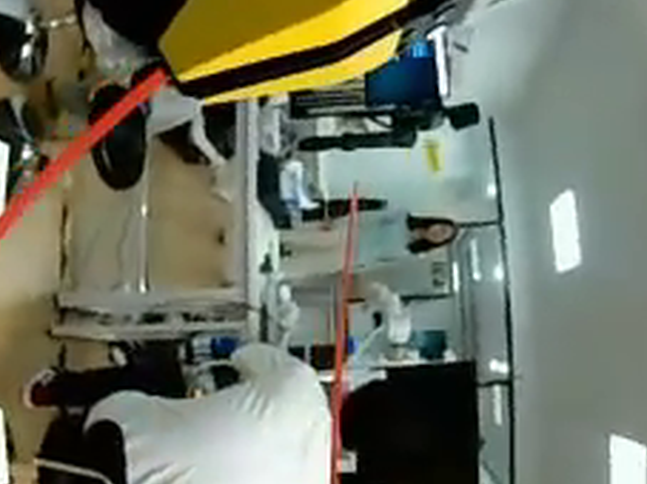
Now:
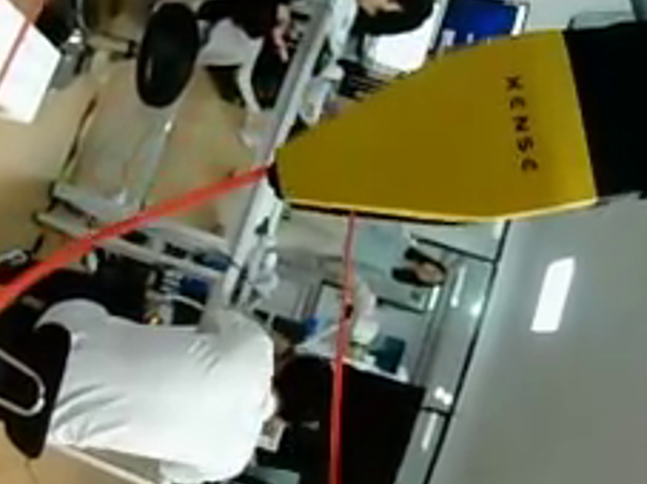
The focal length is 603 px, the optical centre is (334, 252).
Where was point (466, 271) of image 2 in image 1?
[476, 243]
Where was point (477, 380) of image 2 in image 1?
[524, 339]
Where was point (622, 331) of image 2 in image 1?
[641, 239]
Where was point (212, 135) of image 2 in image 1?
[188, 200]
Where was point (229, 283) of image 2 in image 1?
[254, 328]
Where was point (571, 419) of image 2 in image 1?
[625, 340]
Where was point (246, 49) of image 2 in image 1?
[188, 105]
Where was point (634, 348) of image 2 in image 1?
out of view
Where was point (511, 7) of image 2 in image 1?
out of view
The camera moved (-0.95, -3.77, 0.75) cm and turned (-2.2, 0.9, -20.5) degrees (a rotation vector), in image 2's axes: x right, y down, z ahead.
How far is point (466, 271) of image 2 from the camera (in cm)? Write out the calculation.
Match in image 1: (476, 243)
Lens distortion: small
With the camera's turn undone = (476, 243) rotated by (2.2, -0.9, 20.5) degrees = (464, 269)
Shift in x = 464 - 466 = -2 px, too small to triangulate
Estimated depth ≈ 623.1 cm
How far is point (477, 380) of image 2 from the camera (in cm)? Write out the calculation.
Match in image 1: (524, 339)
Lens distortion: too large to triangulate
Estimated depth ≈ 602.2 cm
